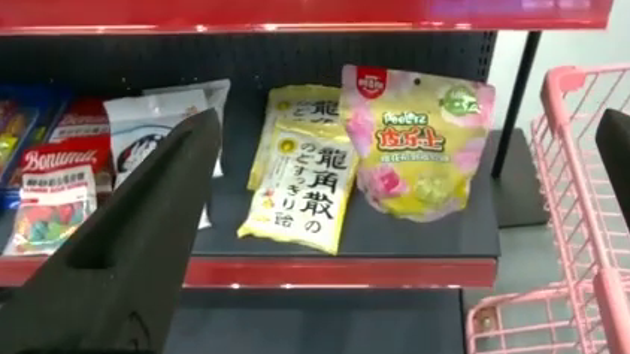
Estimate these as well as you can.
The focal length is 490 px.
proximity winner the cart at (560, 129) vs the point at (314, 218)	the cart at (560, 129)
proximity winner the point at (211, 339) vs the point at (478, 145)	the point at (478, 145)
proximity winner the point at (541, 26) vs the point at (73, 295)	the point at (73, 295)
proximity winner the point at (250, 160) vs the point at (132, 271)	the point at (132, 271)
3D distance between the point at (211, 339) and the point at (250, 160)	18 in
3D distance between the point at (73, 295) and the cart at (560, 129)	18 in
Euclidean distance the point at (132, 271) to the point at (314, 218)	22 in
